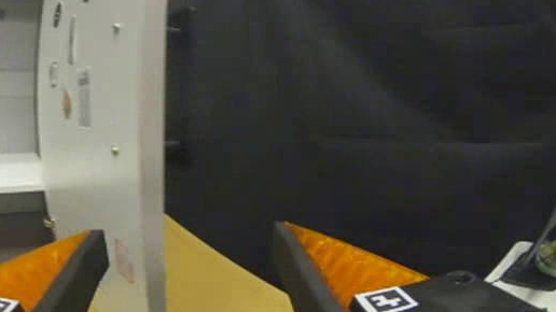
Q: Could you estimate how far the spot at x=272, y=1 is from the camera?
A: Looks like 1096 millimetres.
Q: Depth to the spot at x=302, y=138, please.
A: About 1138 millimetres.
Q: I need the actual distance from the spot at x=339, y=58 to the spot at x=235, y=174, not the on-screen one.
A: My estimate is 607 millimetres.
